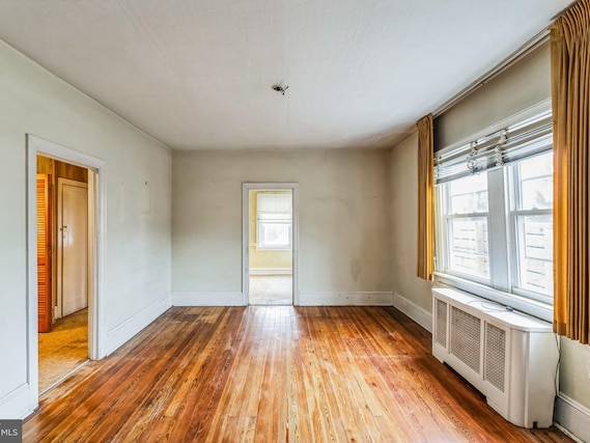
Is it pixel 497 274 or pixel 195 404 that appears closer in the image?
pixel 195 404

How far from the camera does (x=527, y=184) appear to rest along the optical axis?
230 cm

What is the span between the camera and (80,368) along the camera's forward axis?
2575 mm

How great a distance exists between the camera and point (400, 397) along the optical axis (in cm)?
225

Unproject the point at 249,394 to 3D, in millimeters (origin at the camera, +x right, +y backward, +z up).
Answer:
(-372, -2240, -1394)

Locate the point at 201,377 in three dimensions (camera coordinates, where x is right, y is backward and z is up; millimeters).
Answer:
(-844, -2485, -1401)

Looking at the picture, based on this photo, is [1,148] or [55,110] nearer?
[1,148]

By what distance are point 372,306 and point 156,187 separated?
153 inches

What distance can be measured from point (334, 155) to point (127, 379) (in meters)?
4.07

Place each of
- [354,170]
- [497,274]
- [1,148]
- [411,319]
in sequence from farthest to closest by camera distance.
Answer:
[354,170], [411,319], [497,274], [1,148]

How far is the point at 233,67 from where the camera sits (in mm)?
2164

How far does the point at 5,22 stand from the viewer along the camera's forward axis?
159 centimetres

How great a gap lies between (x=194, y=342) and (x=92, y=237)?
1.60m

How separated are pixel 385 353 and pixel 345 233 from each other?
2.14m

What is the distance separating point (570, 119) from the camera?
168 cm

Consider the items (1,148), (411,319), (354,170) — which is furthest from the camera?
(354,170)

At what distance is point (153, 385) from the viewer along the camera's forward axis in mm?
2340

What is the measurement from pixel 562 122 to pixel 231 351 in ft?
10.8

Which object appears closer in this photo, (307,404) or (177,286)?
(307,404)

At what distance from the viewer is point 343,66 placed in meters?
2.21

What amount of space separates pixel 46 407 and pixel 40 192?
2724 mm

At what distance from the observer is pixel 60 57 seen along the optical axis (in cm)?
195

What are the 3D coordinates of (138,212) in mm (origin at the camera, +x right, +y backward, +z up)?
(-2037, -3544, 119)
